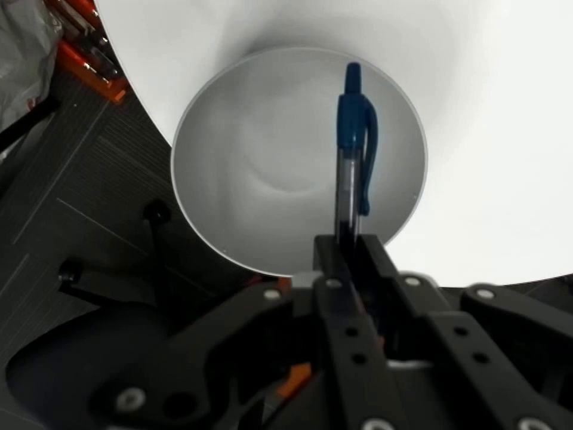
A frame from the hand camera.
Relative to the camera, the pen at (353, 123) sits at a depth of 0.17 meters.
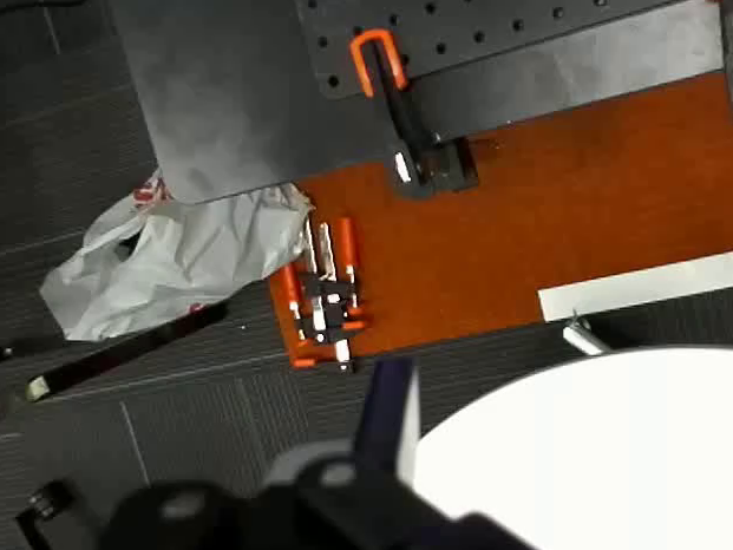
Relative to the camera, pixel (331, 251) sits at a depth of 1.40 meters.
